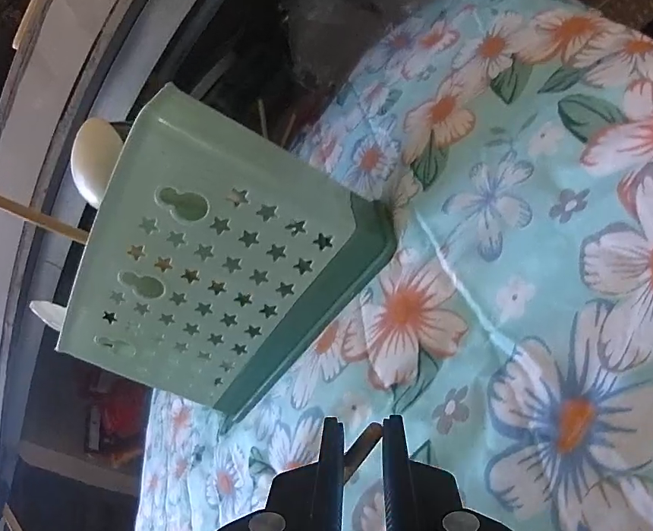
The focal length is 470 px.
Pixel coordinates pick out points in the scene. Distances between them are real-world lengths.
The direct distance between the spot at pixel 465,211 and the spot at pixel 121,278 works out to 7 inches.
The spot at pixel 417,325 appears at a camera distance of 8 inches.
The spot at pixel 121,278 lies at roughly 9 inches from the camera.
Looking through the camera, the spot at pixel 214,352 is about 11 inches away.
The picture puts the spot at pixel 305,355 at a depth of 10 inches.
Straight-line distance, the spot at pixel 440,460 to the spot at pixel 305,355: 4 inches.
